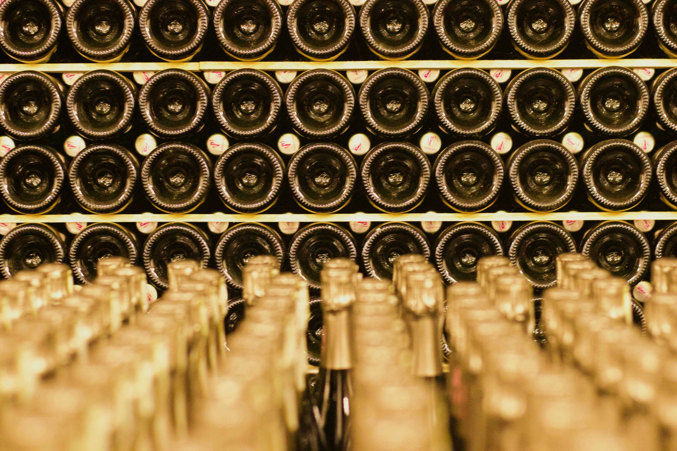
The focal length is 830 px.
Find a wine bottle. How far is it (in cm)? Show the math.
Location: (176, 177)
Edge pixels: (161, 209), (192, 144)
Size in pixels = √((192 - 161)² + (209 - 144)²) = 72 px
Real size ≈ 8.8 cm
Distance = focal length · real size / size in pixels = 830 · 8.8 / 72 = 101.4 cm
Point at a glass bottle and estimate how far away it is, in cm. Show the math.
Location: (542, 175)
Edge pixels: (529, 142), (556, 209)
Size in pixels = √((556 - 529)² + (209 - 142)²) = 72 px
Real size ≈ 8.8 cm
Distance = focal length · real size / size in pixels = 830 · 8.8 / 72 = 101.4 cm
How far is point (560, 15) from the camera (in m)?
1.002
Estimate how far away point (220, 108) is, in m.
0.994
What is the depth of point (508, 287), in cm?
68.2
